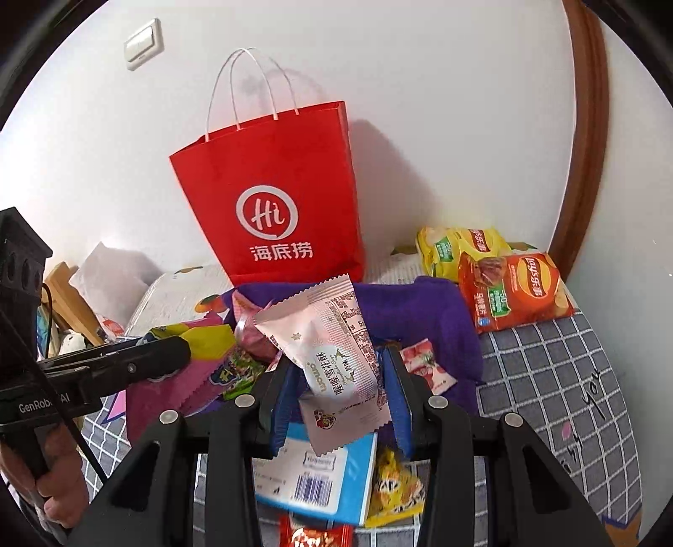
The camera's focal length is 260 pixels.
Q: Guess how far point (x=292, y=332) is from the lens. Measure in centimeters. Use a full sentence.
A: The depth of point (x=292, y=332) is 10.7 centimeters.
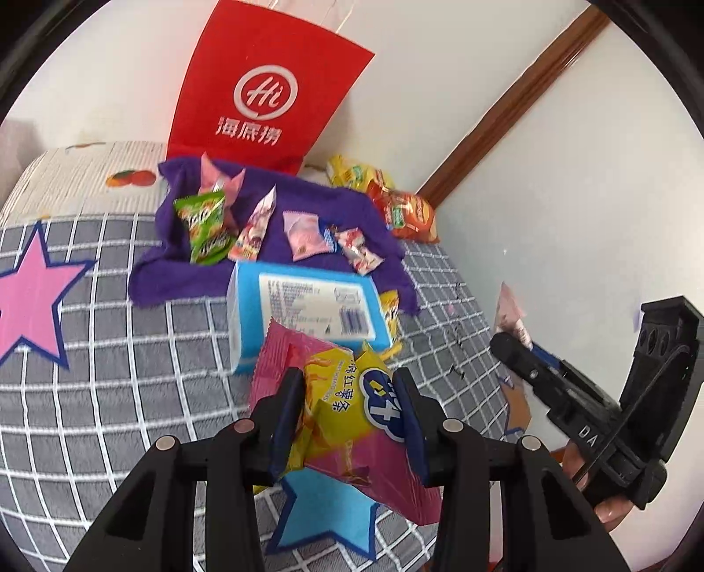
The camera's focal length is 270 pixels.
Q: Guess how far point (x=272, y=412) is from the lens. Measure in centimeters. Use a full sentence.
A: The depth of point (x=272, y=412) is 8.2 centimeters.
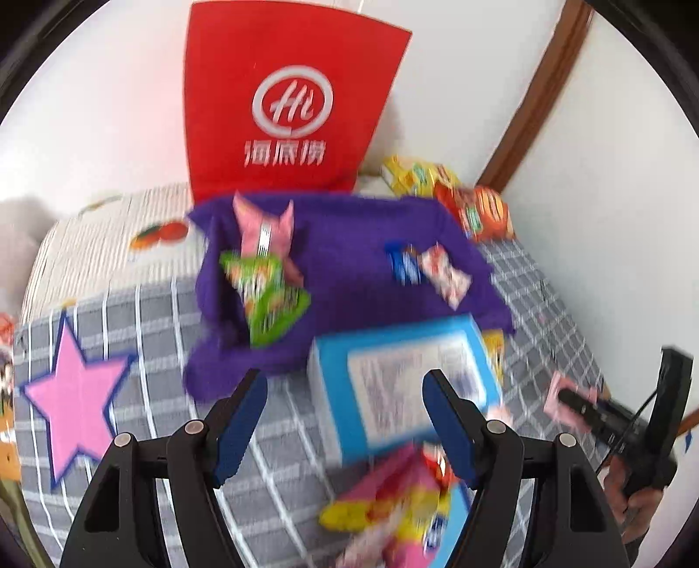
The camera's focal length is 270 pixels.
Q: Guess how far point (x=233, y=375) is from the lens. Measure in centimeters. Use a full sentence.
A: The depth of point (x=233, y=375) is 19.0 centimeters.
